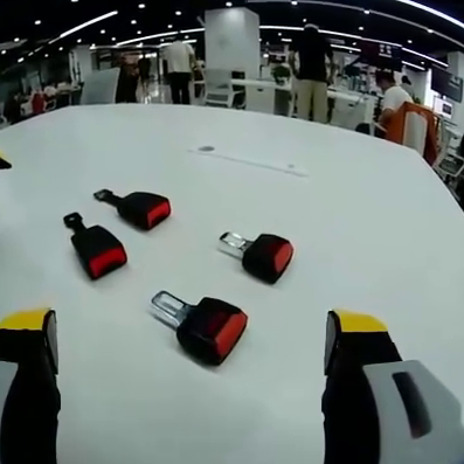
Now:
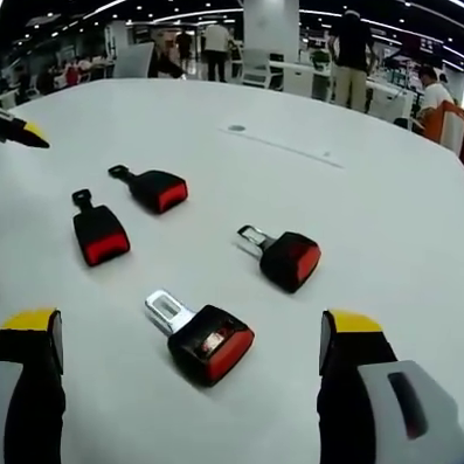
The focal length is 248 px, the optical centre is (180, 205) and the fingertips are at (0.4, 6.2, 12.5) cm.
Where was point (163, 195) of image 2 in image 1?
[150, 213]
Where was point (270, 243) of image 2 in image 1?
[248, 245]
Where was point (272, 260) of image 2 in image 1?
[252, 258]
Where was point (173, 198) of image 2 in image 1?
[159, 215]
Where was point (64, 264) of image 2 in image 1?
[68, 280]
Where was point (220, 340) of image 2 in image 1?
[221, 323]
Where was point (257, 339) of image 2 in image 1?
[250, 320]
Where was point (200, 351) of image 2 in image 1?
[206, 334]
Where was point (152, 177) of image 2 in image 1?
[137, 197]
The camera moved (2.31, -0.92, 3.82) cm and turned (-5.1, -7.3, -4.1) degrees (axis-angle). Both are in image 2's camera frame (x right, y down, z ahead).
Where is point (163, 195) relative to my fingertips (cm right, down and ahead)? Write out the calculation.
Match in image 1: (150, 213)
Lens distortion: small
Without the rotation = (150, 213) rotated by (5.1, 7.3, 4.1) degrees = (182, 190)
Parallax in x = 182 - 163 = 19 px
Pixels from centre = 182 - 180 = 2 px
Depth = (focal length × move right - pixels from centre × move ahead) / parallax = (248 × 2.31 - 2 × 3.82) / 19 = (572.88 - 7.64) / 19 = 565.24 / 19 = 29.7 cm
Right of the camera = (x - centre x) × depth / focal length = (163 - 180) × 29.7 / 248 = -2.0 cm
Down from the camera = (y - centre y) × depth / focal length = (195 - 205) × 29.7 / 248 = -1.2 cm
From the fingertips = (right, down, depth) - fingertips = (-2.0, -1.2, 29.7) - (0.4, 6.2, 12.5) = (-2.4, -7.4, 17.2) cm
Is that point where the fingertips would close? no
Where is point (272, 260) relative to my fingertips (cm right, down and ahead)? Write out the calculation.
Match in image 1: (252, 258)
Lens distortion: small
Without the rotation = (252, 258) rotated by (5.1, 7.3, 4.1) degrees = (283, 243)
Parallax in y = 243 - 260 = -17 px
Pixels from centre = 243 - 205 = 38 px
Depth = (focal length × move down - pixels from centre × move ahead) / parallax = (248 × (-0.92) - 38 × 3.82) / (-17) = (-228.16 - 145.16) / (-17) = -373.32 / (-17) = 22.0 cm
Right of the camera ≈ 8.7 cm
Down from the camera ≈ 5.1 cm
From the fingertips = (right, down, depth) - fingertips = (8.7, 5.1, 22.0) - (0.4, 6.2, 12.5) = (8.3, -1.1, 9.5) cm
Is that point where the fingertips would close? no
